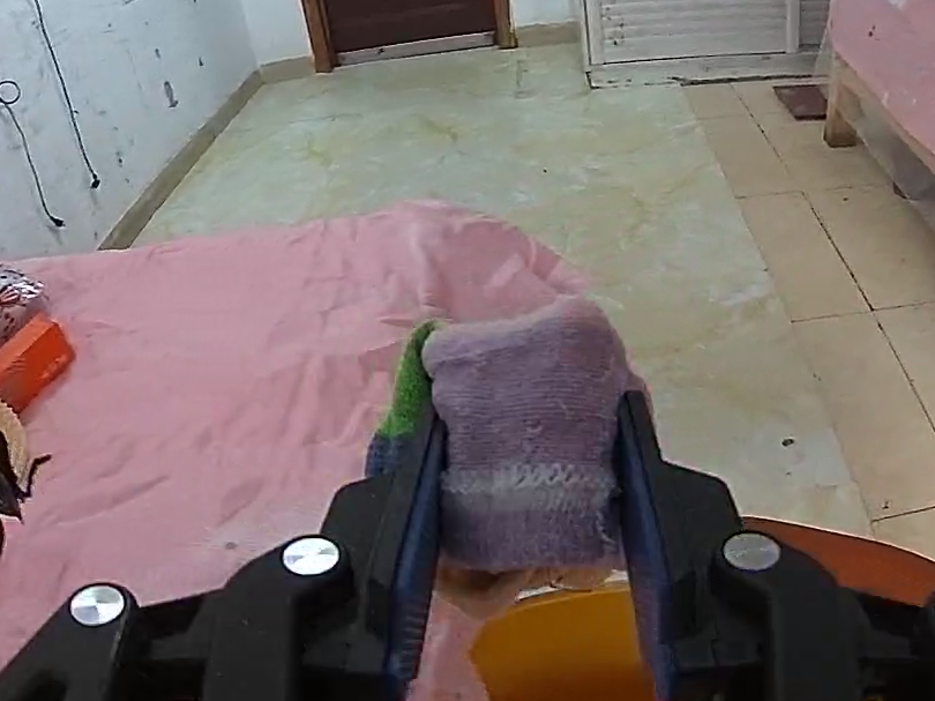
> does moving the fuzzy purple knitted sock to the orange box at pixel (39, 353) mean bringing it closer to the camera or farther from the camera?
farther
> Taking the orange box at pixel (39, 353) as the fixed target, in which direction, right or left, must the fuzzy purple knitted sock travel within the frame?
left
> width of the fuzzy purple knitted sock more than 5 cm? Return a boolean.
false
